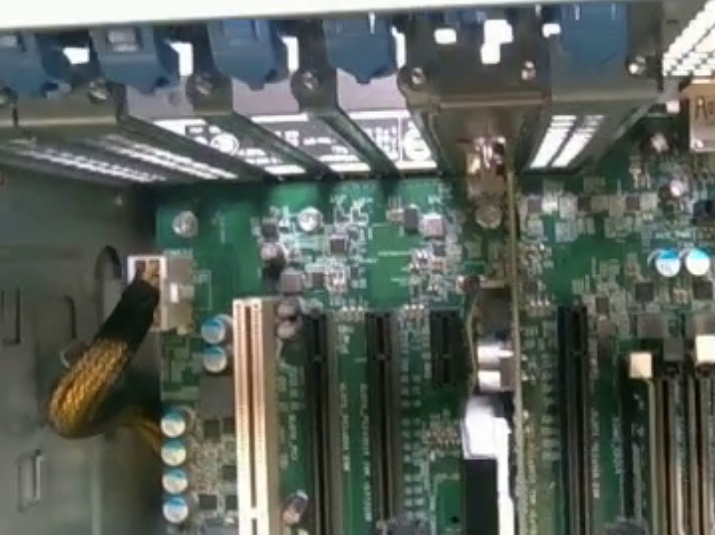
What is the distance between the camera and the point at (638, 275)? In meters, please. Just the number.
0.245
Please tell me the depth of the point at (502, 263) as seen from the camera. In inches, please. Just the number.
9.9
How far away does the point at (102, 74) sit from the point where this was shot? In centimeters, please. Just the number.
15.5
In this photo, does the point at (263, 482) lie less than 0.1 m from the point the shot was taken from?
no
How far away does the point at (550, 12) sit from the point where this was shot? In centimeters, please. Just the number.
13.7
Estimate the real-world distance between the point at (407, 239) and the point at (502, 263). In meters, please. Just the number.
0.032
